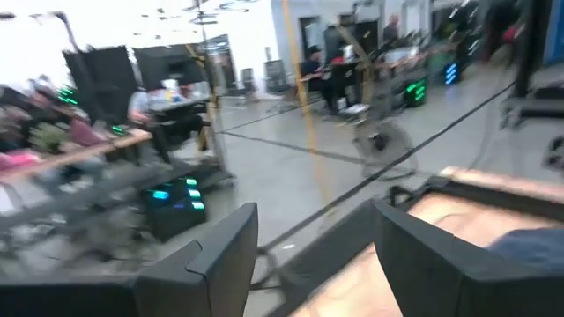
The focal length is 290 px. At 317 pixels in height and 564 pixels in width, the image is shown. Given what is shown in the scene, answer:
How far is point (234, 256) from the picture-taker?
0.252ft

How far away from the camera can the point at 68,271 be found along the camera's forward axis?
6.886 ft

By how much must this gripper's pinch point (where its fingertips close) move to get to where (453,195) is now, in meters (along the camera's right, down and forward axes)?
(0.443, 0.072, 0.650)

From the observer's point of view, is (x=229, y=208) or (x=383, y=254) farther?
(x=229, y=208)

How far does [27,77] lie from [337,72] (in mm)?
3569

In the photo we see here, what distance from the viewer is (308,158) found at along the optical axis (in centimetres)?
342.8

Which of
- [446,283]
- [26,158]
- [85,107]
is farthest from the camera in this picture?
[85,107]

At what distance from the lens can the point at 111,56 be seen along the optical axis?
2.489m

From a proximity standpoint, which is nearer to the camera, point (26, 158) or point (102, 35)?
point (26, 158)

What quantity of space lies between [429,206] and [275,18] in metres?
5.070

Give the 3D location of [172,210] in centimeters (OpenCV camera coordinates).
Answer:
(-90.8, 40.3, 230.5)

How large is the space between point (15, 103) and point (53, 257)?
1255 mm

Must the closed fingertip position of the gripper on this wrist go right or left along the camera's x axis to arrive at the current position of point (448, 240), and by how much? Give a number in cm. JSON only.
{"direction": "right", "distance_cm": 3.1}

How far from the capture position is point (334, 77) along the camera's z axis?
428.9 centimetres

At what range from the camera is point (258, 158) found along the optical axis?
12.088ft

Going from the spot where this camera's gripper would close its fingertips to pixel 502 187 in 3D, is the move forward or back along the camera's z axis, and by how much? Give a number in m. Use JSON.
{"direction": "forward", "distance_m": 0.654}

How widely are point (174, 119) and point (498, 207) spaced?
2.606 meters

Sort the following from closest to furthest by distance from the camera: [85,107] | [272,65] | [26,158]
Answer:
[26,158]
[85,107]
[272,65]

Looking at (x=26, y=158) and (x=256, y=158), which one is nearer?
(x=26, y=158)

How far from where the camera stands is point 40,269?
2.165 meters

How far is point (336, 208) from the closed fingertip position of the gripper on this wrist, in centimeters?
233.0

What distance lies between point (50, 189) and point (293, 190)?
2181 millimetres

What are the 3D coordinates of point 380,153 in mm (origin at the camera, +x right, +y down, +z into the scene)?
(993, -78, 2955)

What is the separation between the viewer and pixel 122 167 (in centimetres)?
265.7

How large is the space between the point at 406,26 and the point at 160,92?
153.51 inches

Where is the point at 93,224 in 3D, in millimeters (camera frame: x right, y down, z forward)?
(-1816, 609, 2693)

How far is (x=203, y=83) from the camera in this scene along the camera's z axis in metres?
2.694
